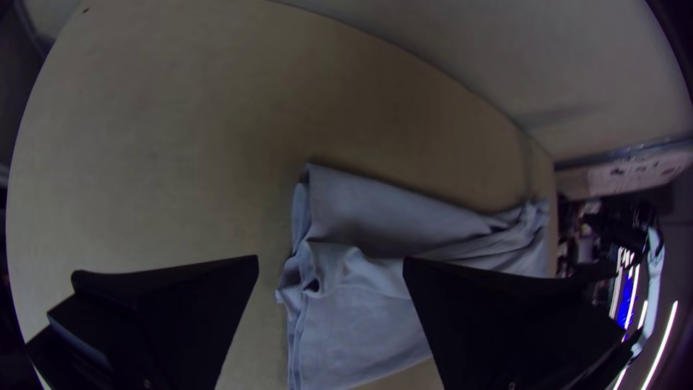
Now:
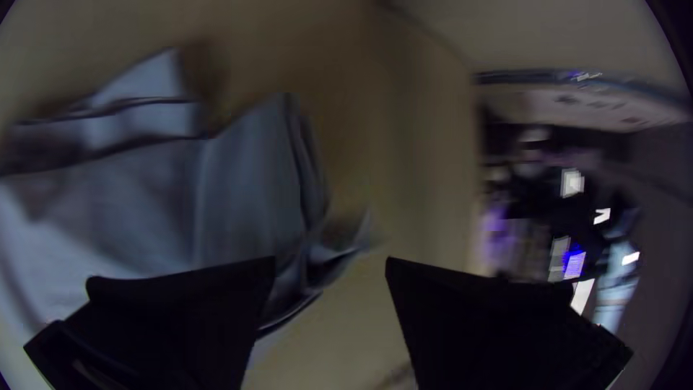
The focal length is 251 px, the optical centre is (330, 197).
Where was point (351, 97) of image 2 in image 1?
[504, 192]
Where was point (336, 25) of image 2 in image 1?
[494, 140]
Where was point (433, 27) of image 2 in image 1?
[532, 134]
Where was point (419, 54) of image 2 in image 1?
[525, 157]
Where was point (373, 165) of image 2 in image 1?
hidden
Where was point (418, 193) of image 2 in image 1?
hidden
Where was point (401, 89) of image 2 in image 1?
[520, 185]
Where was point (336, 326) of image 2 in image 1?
hidden
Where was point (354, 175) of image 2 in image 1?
hidden
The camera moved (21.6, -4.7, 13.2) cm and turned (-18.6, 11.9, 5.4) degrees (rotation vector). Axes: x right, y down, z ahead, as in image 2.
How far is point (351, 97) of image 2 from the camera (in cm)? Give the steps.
In image 1: (504, 192)
Lens distortion: too large to triangulate
Estimated depth ≈ 30.4 cm
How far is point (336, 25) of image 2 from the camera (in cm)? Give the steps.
In image 1: (494, 140)
Lens distortion: too large to triangulate
Estimated depth ≈ 27.7 cm
